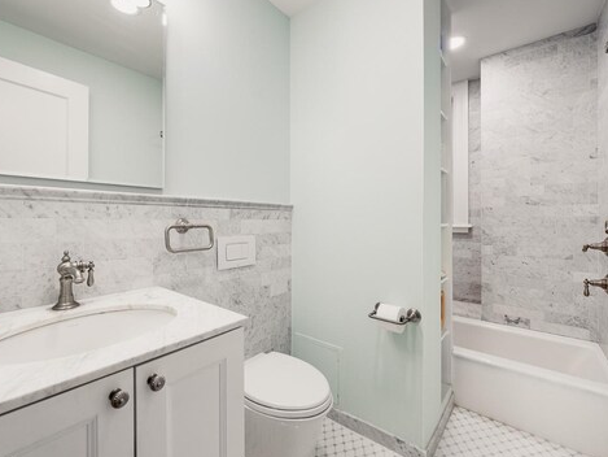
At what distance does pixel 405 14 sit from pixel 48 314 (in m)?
1.83

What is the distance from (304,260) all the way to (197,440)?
1150 millimetres

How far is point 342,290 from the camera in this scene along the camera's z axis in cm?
163

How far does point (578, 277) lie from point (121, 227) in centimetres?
276

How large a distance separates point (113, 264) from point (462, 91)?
311cm

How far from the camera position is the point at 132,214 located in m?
1.12

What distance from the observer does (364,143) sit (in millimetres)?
1526

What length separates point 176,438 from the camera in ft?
2.27

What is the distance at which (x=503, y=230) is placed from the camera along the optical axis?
237 cm

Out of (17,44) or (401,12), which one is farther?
(401,12)

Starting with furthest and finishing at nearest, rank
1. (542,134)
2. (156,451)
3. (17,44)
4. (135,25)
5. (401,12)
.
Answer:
(542,134)
(401,12)
(135,25)
(17,44)
(156,451)

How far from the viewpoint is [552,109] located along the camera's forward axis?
7.10ft

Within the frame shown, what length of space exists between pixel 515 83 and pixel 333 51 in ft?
5.20

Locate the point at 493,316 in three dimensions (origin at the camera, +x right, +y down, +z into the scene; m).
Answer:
(1.47, 0.68, 2.41)

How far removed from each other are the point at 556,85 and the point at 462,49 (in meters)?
0.69

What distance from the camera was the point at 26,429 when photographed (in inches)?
18.6

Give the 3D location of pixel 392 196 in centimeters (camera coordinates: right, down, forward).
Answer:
(42, -16, 144)

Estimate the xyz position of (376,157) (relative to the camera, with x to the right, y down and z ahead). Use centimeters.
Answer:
(36, -36, 149)

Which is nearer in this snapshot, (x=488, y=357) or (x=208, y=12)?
(x=208, y=12)

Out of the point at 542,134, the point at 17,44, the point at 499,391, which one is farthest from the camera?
the point at 542,134

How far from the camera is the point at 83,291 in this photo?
994mm

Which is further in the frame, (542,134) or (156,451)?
(542,134)

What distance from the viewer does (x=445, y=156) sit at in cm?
177
